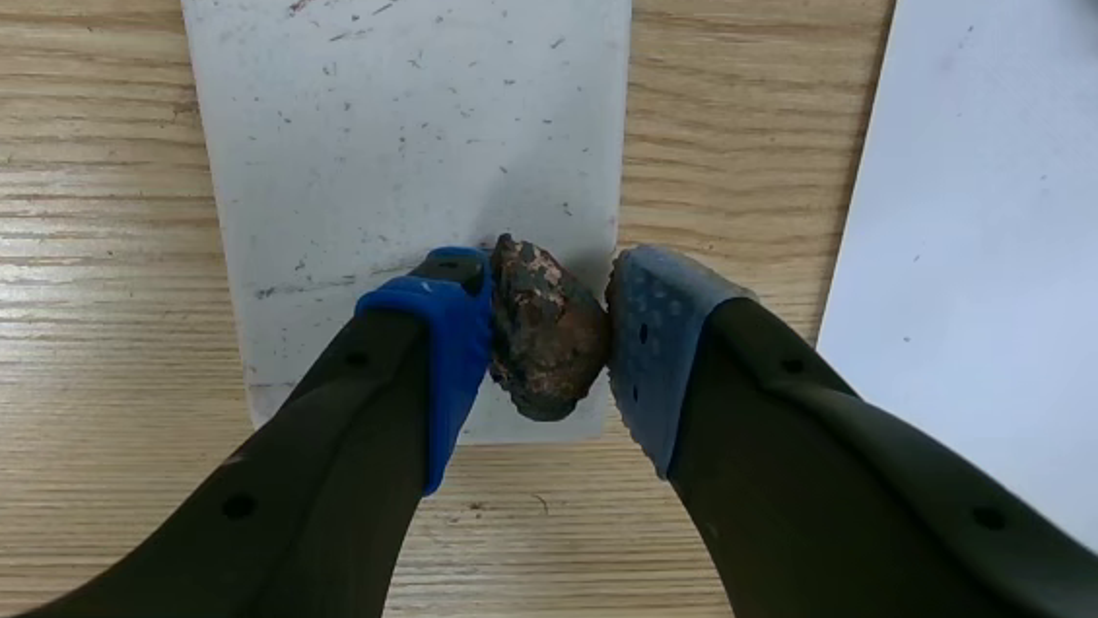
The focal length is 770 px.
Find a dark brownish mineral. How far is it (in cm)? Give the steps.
Position in the image: (550, 325)
Edge pixels: (494, 328), (609, 328)
Span in pixels = 609 − 494 = 115 px
Real span ≈ 2.0 cm
Distance from the camera = focal length × real span ÷ span in pixels = 770 × 2.0 ÷ 115 = 13.4 cm
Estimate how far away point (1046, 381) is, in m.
0.145
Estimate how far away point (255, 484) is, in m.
0.079
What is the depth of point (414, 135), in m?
0.109
